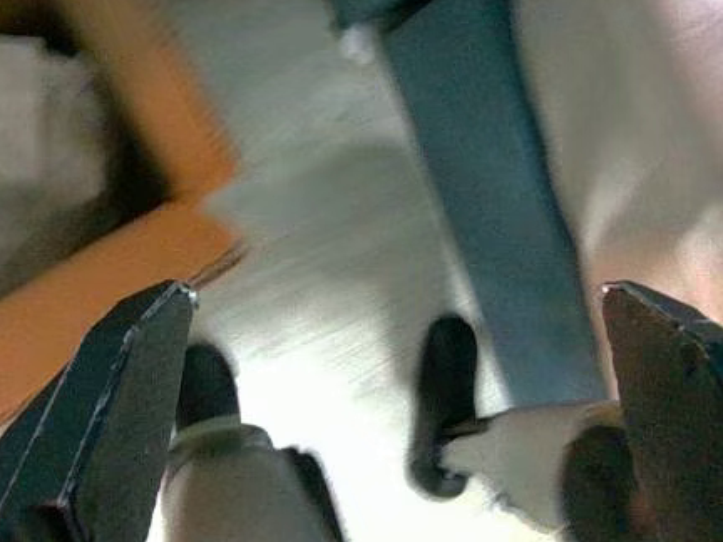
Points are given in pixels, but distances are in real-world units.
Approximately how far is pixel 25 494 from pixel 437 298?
2.135 ft

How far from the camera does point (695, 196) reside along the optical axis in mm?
438

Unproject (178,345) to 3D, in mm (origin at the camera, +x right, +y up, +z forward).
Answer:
(-27, -11, 102)

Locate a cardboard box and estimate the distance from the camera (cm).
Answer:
(14, 188), 43.1 cm

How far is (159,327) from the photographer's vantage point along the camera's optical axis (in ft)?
0.31

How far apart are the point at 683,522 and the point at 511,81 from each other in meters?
0.55

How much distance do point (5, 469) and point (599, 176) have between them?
49.9 cm

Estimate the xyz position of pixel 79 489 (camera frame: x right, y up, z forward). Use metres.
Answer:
(-0.028, -0.022, 0.068)

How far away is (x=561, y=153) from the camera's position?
0.55 meters

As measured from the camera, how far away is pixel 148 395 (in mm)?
88

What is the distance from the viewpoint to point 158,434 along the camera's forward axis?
9.2 centimetres

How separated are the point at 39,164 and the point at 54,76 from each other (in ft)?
0.20

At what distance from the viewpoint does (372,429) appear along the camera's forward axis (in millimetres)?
693

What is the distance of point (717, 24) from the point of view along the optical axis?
14.43 inches

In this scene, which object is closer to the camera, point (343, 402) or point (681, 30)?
point (681, 30)

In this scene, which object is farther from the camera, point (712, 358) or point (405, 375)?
point (405, 375)

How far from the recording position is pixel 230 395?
0.57 meters

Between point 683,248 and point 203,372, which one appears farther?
point 203,372
